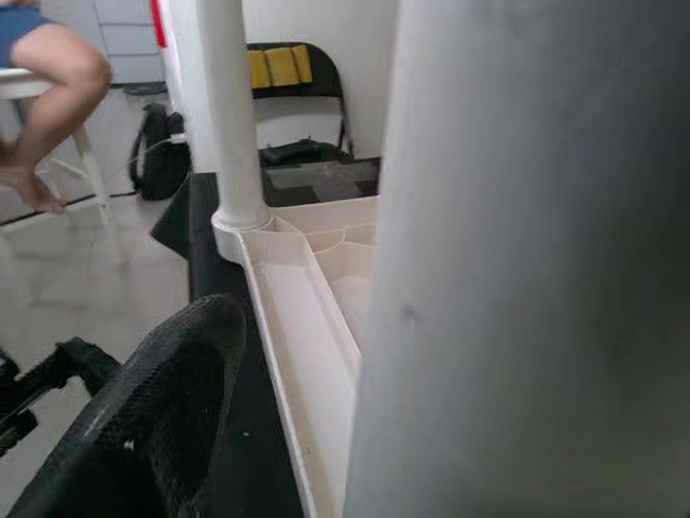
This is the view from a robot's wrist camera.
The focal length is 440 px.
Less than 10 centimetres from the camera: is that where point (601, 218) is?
yep

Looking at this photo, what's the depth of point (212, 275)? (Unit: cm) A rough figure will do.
The depth is 39 centimetres.

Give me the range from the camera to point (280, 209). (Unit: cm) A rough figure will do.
Close to 42 centimetres.

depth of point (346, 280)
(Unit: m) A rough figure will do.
Maybe 0.37 metres.

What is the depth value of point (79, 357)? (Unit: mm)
That's 249 millimetres.

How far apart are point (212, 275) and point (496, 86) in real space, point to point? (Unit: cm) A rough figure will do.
Around 35 centimetres, point to point.

